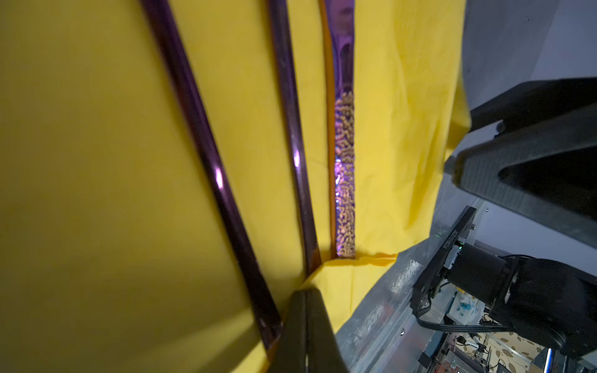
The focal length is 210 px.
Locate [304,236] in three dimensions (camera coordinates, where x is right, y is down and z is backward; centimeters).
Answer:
(0.1, 1.9, -8.2)

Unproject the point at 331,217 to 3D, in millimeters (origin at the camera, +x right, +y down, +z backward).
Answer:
(13, 13, -89)

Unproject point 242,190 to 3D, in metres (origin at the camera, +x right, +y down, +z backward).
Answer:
(-0.016, 0.002, -0.058)

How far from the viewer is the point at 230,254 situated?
6.2cm

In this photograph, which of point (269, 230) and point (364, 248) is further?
point (364, 248)

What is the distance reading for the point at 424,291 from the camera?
269 mm

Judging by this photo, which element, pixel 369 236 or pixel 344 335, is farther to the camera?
pixel 344 335

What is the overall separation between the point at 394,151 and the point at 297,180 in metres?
0.055

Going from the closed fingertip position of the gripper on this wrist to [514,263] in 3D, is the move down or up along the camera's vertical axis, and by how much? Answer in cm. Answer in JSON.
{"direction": "down", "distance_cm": 4.8}

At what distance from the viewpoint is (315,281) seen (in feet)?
0.302

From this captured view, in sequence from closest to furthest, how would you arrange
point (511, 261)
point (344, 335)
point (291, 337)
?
point (291, 337) → point (344, 335) → point (511, 261)

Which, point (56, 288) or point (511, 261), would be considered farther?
point (511, 261)

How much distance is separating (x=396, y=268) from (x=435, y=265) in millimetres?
130

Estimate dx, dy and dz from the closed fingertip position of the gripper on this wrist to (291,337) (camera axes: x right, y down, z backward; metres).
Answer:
(-0.003, -0.005, 0.028)

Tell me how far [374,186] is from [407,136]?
1.06 inches

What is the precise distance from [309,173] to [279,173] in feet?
0.043

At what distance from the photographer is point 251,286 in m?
0.071

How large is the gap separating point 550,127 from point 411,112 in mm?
49

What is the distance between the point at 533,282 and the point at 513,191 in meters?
0.259

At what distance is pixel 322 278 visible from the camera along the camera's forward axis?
0.094 meters

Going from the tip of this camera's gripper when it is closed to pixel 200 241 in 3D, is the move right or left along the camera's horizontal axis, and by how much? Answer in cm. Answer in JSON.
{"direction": "left", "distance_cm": 2.6}

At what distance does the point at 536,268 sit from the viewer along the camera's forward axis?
252mm

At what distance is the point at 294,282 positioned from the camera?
0.089m

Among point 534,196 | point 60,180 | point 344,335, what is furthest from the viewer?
point 344,335

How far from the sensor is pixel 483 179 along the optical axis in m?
0.091

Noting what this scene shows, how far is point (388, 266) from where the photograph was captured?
12.7cm

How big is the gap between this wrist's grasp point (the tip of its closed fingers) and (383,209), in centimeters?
6.1
